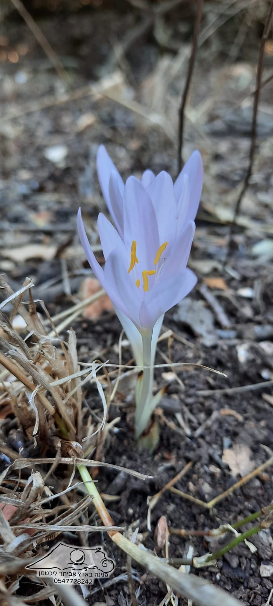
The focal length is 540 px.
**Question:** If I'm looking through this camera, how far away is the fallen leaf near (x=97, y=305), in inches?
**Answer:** 8.6 inches

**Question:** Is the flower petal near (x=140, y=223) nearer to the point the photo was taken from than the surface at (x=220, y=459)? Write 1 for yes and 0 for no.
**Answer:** 1

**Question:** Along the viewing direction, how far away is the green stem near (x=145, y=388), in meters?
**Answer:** 0.149 meters

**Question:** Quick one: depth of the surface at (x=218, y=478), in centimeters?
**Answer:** 16.2 centimeters

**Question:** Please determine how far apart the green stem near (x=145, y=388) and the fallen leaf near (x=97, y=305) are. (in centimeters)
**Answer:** 7.6 centimeters

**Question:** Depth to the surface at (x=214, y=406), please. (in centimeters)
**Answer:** 18.6 centimeters

